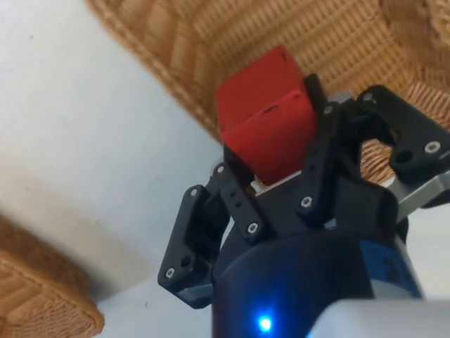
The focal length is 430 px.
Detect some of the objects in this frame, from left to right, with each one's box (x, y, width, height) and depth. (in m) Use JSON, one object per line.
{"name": "brown wicker basket", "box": [0, 216, 104, 122], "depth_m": 0.554}
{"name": "brown wicker basket", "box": [88, 0, 362, 182], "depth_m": 0.333}

